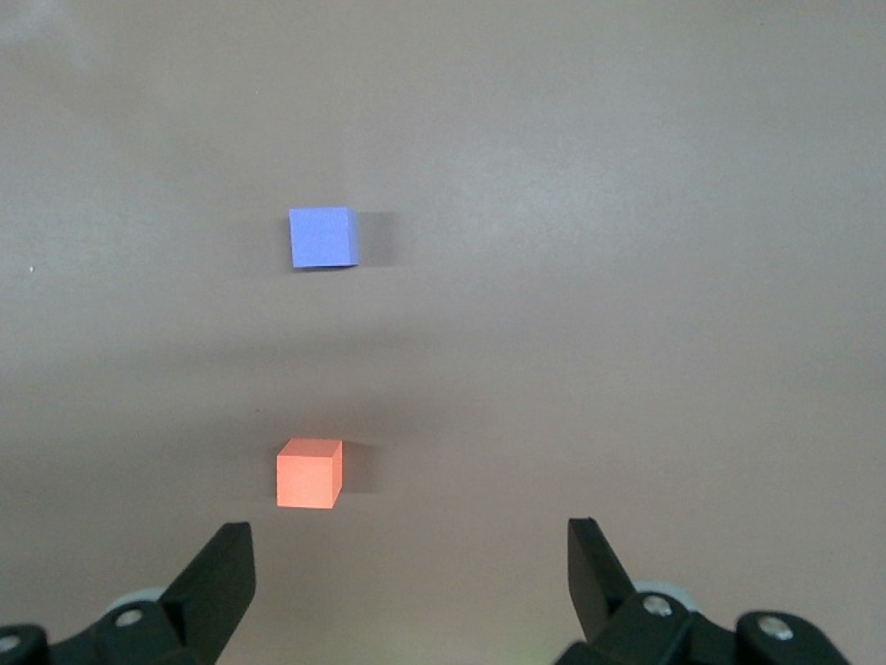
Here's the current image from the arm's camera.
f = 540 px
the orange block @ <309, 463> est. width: 6.9 cm
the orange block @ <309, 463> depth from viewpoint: 58.7 cm
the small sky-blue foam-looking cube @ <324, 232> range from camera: 55.1 cm
